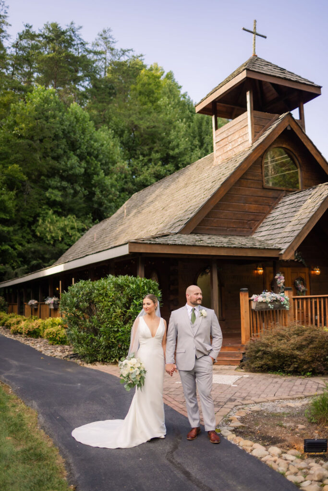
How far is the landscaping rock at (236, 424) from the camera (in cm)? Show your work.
Edges: (229, 426), (243, 424)
Physical size ~ 19.0 cm
Size in pixels = sqrt((243 - 229)**2 + (426 - 424)**2) = 14 px
Focal length ~ 440 px
Depth = focal length * physical size / size in pixels = 440 * 19.0 / 14 = 597.1 cm
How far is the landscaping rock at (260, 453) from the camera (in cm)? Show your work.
Edges: (253, 450), (266, 456)
Physical size ~ 16.1 cm
Size in pixels = sqrt((266 - 253)**2 + (456 - 450)**2) = 14 px
Depth = focal length * physical size / size in pixels = 440 * 16.1 / 14 = 506.0 cm
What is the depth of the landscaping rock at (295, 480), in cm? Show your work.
Edges: (286, 478), (304, 479)
Physical size ~ 17.7 cm
Size in pixels = sqrt((304 - 286)**2 + (479 - 478)**2) = 18 px
Depth = focal length * physical size / size in pixels = 440 * 17.7 / 18 = 432.7 cm
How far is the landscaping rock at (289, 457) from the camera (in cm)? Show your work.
Edges: (281, 455), (295, 459)
Physical size ~ 16.5 cm
Size in pixels = sqrt((295 - 281)**2 + (459 - 455)**2) = 15 px
Depth = focal length * physical size / size in pixels = 440 * 16.5 / 15 = 484.0 cm
